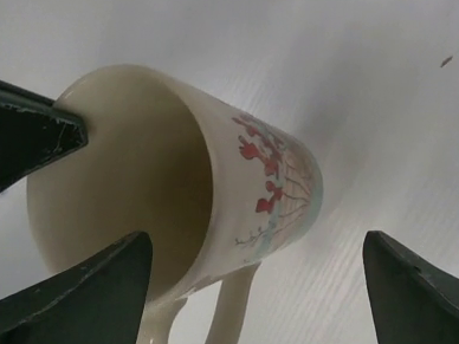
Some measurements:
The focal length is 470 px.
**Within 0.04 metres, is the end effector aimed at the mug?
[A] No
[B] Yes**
A

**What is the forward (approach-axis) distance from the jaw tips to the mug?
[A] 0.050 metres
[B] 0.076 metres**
B

